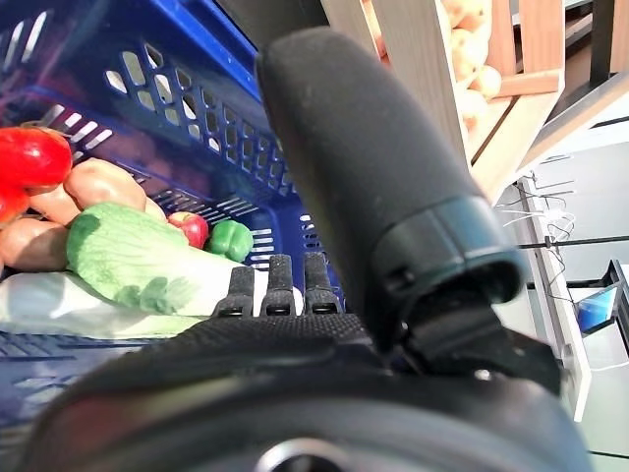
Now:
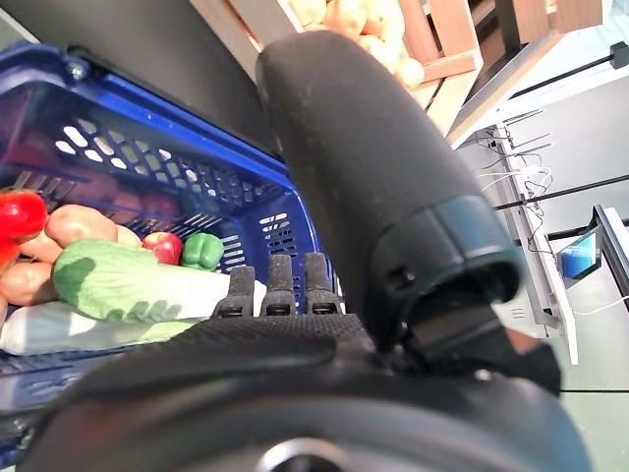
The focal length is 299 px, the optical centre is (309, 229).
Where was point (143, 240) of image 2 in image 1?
[169, 218]
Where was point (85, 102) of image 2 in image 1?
[162, 19]
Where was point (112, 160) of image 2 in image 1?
[166, 111]
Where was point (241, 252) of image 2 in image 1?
[271, 248]
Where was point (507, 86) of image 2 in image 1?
[589, 114]
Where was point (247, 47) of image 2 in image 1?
[347, 6]
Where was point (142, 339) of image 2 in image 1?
[151, 333]
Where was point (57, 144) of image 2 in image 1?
[108, 74]
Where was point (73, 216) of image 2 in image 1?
[100, 174]
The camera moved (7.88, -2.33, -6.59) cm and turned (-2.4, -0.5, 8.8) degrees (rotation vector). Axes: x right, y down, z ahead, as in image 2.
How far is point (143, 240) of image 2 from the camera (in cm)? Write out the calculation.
Same point in image 1: (169, 218)
Lens distortion: small
Corrected for the turn = (169, 218) rotated by (2.4, 0.5, -8.8) degrees = (171, 227)
Parallax in x = 171 - 143 = 28 px
Pixels from centre = 171 - 309 = -138 px
Depth = (focal length * move right - pixels from centre * move ahead) / parallax = (299 * 7.88 - (-138) * (-6.59)) / 28 = (2356.12 - 909.42) / 28 = 1446.7 / 28 = 51.7 cm
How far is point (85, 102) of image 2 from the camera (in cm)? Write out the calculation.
Same point in image 1: (162, 19)
Lens distortion: small
Corrected for the turn = (162, 19) rotated by (2.4, 0.5, -8.8) degrees = (129, 27)
Parallax in y = 27 - 102 = -75 px
Pixels from centre = 27 - 229 = -202 px
Depth = (focal length * move down - pixels from centre * move ahead) / parallax = (299 * (-2.33) - (-202) * (-6.59)) / (-75) = (-696.67 - 1331.18) / (-75) = -2027.85 / (-75) = 27.0 cm
